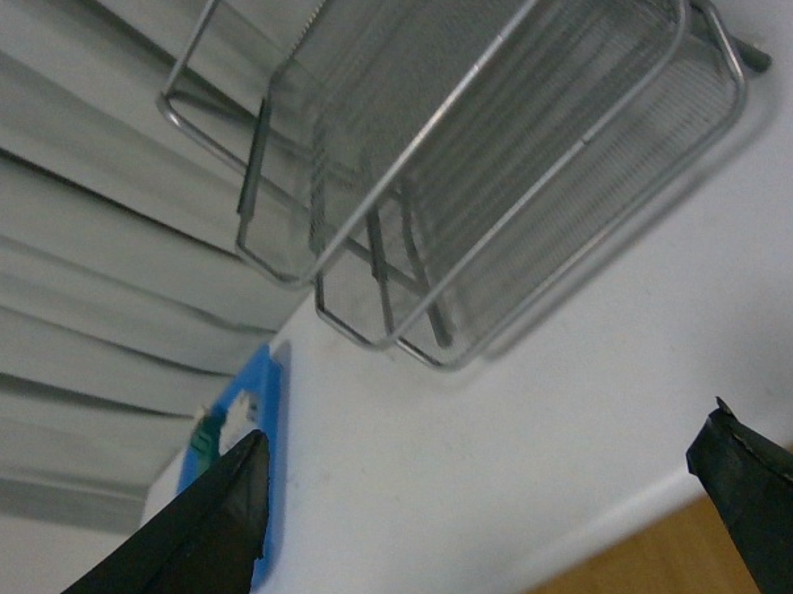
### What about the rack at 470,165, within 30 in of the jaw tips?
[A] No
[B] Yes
B

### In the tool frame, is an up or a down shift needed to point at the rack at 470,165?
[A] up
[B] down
B

